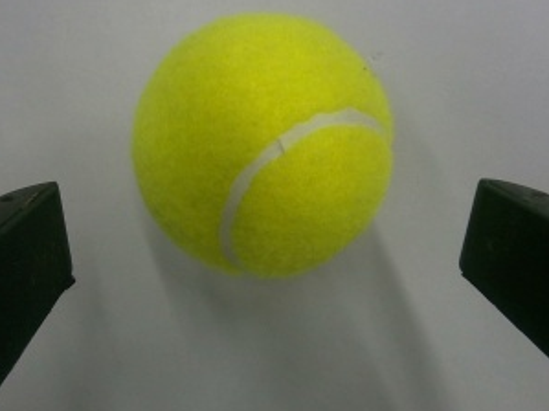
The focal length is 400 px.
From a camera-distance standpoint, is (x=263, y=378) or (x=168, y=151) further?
(x=263, y=378)

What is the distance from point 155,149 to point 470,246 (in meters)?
0.071

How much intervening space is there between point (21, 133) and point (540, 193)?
6.21 inches

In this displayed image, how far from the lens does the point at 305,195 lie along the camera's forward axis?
0.261ft

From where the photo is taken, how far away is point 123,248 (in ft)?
0.438

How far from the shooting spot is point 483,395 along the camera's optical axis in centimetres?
13.2

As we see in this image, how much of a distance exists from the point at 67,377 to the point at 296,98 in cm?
11.6

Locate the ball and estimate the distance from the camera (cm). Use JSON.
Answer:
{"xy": [263, 147], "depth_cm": 7.6}

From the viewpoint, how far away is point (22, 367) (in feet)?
0.407

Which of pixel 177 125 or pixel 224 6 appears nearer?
pixel 177 125

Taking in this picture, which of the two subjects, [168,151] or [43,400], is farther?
[43,400]

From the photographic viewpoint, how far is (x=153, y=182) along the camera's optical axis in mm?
86

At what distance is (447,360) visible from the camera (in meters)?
0.133

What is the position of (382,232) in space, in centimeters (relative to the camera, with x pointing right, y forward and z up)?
(3.6, 14.0, -0.9)

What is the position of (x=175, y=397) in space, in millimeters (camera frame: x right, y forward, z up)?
(-32, 126, -62)

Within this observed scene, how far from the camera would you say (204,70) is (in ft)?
0.260

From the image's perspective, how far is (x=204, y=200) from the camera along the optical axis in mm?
80
